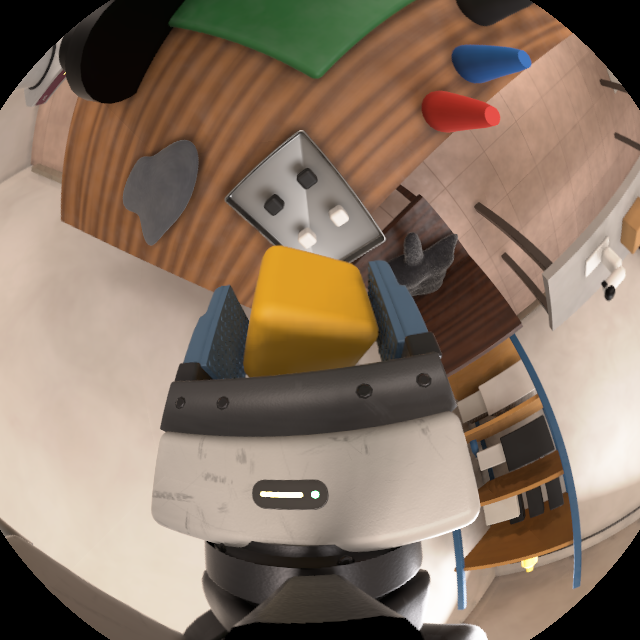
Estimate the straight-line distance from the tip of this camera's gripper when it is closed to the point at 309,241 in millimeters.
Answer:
401

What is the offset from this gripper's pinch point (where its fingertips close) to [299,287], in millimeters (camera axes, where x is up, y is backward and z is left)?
(1, 38, -1)

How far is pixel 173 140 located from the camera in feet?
1.025

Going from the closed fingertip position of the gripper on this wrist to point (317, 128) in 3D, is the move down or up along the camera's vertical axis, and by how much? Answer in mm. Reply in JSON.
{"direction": "up", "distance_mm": 364}

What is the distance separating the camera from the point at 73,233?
66.1cm

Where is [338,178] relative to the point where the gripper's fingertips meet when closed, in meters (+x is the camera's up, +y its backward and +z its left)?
(0.287, -0.295, -0.049)

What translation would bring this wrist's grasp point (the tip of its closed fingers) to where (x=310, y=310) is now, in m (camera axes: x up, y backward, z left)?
(-0.009, 0.044, -0.006)

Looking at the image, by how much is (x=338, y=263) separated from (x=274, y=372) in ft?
0.208

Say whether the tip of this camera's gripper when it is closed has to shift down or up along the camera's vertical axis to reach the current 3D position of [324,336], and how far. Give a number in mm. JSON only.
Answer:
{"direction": "down", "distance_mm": 19}

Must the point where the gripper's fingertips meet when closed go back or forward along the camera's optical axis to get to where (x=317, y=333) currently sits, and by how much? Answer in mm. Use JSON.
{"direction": "back", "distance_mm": 43}

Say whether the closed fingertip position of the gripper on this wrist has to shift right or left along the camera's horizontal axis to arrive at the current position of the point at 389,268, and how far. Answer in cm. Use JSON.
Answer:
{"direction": "right", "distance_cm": 4.3}

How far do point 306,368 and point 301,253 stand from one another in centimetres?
5.6

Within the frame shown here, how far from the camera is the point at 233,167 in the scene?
1.274ft

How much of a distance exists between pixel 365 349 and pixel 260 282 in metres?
0.053

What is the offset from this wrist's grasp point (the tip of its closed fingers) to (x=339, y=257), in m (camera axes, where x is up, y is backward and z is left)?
(0.148, -0.448, -0.060)

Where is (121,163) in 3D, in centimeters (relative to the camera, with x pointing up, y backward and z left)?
(37.1, -30.8, 47.0)

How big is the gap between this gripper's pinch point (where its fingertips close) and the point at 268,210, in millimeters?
384

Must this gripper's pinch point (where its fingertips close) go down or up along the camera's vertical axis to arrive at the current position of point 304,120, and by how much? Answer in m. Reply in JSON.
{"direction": "up", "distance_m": 0.375}

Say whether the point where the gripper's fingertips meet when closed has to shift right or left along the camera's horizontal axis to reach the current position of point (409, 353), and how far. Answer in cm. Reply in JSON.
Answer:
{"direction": "right", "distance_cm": 4.0}

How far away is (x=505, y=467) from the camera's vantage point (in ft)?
5.149
